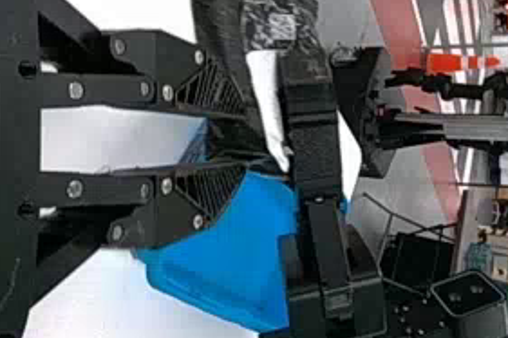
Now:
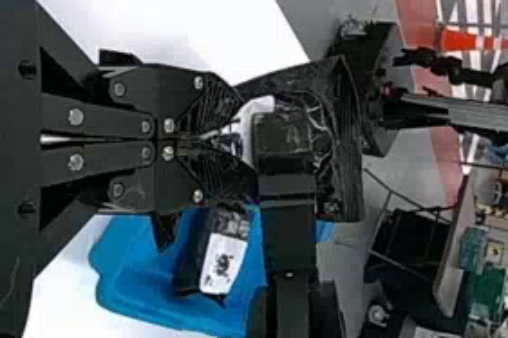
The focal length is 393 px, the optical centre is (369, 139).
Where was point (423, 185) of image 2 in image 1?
[423, 208]
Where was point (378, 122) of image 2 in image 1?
[375, 143]
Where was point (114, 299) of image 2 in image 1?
[164, 281]
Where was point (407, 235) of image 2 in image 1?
[412, 257]
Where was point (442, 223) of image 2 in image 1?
[445, 242]
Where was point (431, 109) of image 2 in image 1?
[425, 126]
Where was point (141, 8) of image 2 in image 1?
[169, 16]
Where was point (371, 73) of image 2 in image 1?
[364, 95]
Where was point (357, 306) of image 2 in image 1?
hidden
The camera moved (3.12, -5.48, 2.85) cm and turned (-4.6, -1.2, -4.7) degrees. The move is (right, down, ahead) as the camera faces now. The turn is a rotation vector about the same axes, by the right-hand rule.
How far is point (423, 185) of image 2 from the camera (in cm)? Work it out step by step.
Match in image 1: (423, 208)
Lens distortion: small
Corrected for the turn = (423, 208) rotated by (4.6, 1.2, 4.7) degrees = (426, 181)
Disparity in y = 181 - 185 = -4 px, too small to triangulate
Depth ≈ 449.8 cm
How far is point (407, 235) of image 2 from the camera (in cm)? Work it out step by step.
Match in image 1: (412, 257)
Lens distortion: small
Corrected for the turn = (412, 257) rotated by (4.6, 1.2, 4.7) degrees = (411, 227)
Disparity in y = 227 - 235 = -8 px, too small to triangulate
Depth ≈ 301.8 cm
